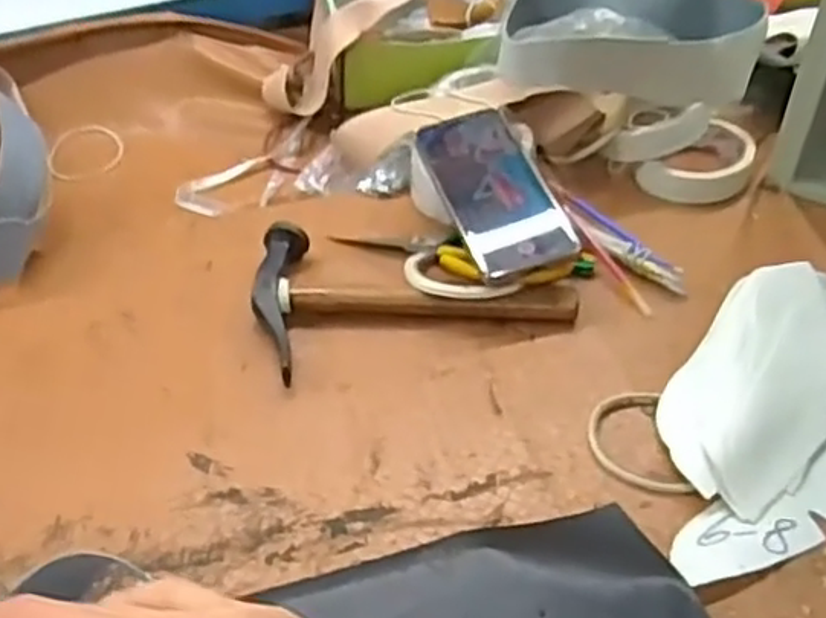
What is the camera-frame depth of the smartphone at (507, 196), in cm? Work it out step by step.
Edges: (453, 117), (539, 270)
Actual size across the view ≈ 13.2 cm
Size in pixels = √((539 - 453)² + (270 - 117)²) = 176 px
Focal length ≈ 880 px
Distance from the camera = focal length × actual size / size in pixels = 880 × 13.2 / 176 = 66.0 cm
